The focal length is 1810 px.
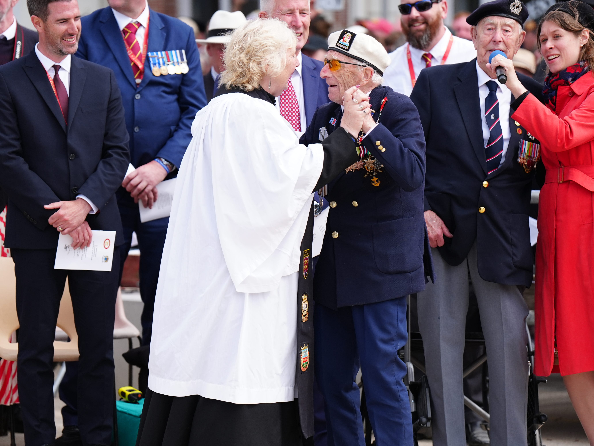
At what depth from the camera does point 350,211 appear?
7.96 m

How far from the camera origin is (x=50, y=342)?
8952 millimetres

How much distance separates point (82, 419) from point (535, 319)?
2.30 m

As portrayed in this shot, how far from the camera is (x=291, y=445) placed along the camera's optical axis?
7768mm

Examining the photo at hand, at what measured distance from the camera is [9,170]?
8.76m

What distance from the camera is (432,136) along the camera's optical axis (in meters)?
8.81

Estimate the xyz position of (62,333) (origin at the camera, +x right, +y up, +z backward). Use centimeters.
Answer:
(-166, -78, -1286)

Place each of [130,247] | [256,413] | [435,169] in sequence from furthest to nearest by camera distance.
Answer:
[130,247]
[435,169]
[256,413]

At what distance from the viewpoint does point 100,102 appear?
9.26 m

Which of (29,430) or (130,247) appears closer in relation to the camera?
(29,430)

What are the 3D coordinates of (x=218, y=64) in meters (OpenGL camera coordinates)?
(-0.58, 1.17, -13.39)

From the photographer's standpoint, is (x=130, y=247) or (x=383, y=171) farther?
(x=130, y=247)

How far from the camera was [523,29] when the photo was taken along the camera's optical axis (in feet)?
28.4

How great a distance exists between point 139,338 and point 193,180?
403 cm

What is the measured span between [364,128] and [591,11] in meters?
1.52

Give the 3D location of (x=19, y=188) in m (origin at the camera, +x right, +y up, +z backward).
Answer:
(-1.34, 0.17, -8.74)

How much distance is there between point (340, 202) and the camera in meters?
8.04

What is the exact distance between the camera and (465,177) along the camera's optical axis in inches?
339

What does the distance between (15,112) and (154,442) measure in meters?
2.10

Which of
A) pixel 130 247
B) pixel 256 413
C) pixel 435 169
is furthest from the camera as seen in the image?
pixel 130 247

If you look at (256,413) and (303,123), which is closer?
(256,413)

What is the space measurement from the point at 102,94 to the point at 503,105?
6.81ft

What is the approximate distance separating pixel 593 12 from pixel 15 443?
4.48 meters
